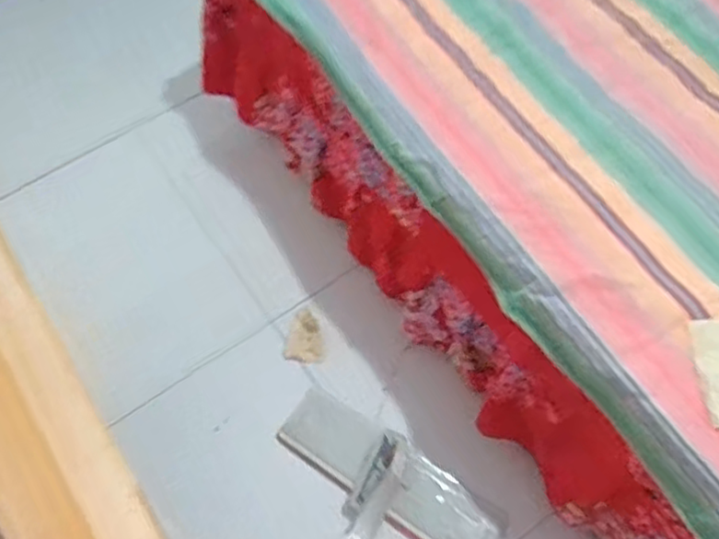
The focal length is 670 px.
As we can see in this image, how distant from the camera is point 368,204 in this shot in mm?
1173

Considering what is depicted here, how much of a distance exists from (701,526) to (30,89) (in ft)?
5.834

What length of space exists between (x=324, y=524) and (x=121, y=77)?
1290 millimetres

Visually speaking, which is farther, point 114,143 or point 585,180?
point 114,143

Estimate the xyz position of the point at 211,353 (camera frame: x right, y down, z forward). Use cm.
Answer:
(-29.3, 16.7, 131.9)

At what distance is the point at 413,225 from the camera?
3.503ft

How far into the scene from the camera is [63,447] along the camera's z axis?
710 millimetres

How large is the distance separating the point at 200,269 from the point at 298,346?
0.280m

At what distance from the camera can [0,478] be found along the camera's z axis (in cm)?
69.3

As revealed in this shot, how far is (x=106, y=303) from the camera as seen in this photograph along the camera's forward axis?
136.5 cm

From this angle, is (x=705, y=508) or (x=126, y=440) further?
(x=126, y=440)

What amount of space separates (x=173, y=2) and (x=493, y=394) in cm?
132.0

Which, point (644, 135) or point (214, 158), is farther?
point (214, 158)

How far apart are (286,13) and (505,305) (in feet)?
1.901

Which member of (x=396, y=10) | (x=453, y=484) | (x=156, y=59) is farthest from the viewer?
(x=156, y=59)

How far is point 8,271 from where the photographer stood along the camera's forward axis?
31.76 inches

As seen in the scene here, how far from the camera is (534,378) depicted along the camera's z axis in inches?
38.43

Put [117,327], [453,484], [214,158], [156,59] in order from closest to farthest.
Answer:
[453,484] → [117,327] → [214,158] → [156,59]

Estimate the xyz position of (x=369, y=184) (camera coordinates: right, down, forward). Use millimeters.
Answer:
(17, -145, 1137)

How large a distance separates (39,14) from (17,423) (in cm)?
135.8

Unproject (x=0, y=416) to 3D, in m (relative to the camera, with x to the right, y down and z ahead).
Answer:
(-0.391, 0.160, 0.727)

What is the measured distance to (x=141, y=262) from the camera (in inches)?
56.29

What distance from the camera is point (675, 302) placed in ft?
2.738
